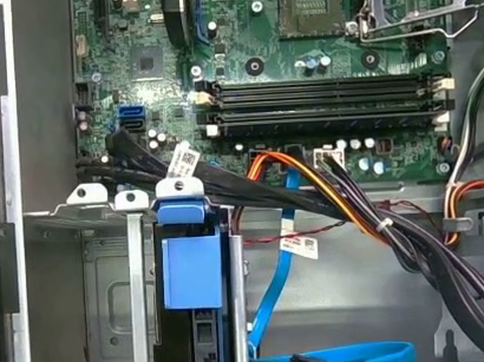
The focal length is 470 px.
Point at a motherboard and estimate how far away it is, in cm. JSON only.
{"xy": [231, 59], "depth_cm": 31.0}
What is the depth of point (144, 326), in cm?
17.6
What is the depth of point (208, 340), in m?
0.177
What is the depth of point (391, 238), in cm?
24.8
